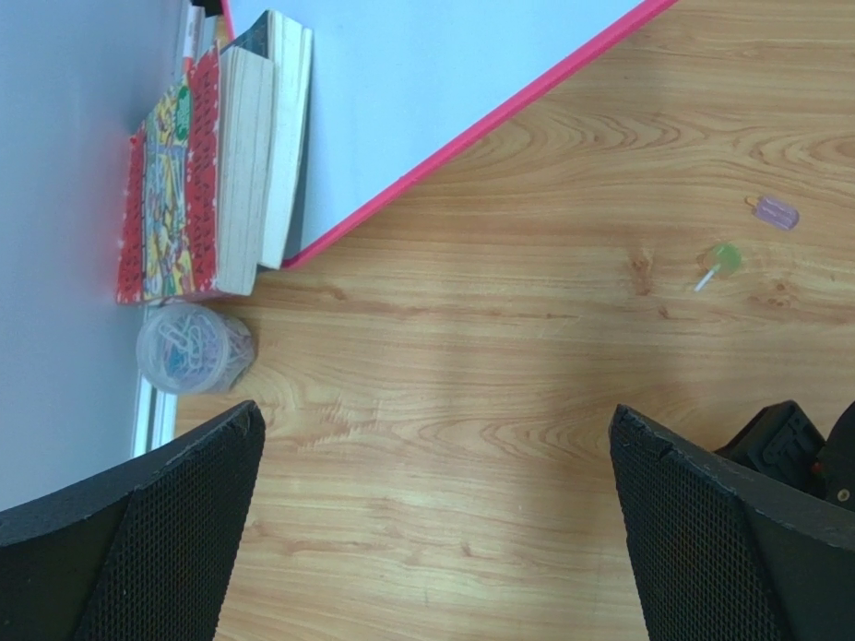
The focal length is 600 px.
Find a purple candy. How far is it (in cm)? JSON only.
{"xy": [775, 210], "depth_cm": 40.1}
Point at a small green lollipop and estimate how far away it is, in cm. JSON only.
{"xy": [721, 259], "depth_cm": 39.5}
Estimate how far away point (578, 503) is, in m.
0.402
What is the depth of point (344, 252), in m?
0.431
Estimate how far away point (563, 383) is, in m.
0.409
